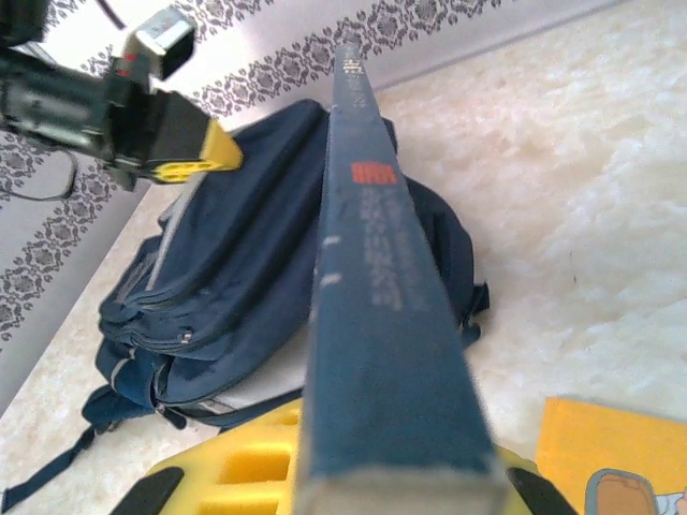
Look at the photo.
Operator: Depth to the point at (632, 318), please.
Robot: ~0.292 metres
Operator: Is the camera more than 1.6 metres away from the point at (45, 276)? Yes or no?
Robot: no
Operator: Of the point at (433, 72) and the point at (461, 239), is the latter farther from the camera? Yes or no?
Robot: no
